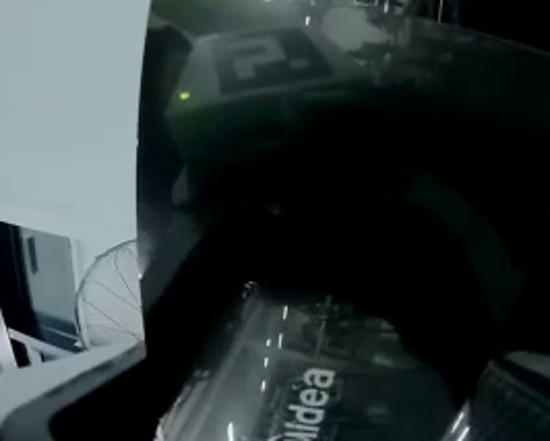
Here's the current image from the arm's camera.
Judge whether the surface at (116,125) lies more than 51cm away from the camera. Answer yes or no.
yes

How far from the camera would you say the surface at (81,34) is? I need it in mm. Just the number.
984

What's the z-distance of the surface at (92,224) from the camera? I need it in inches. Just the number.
46.8

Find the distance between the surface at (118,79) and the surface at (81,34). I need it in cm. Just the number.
25.7

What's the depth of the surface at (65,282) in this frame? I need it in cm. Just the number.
173.2

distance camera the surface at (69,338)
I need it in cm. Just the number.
186.4

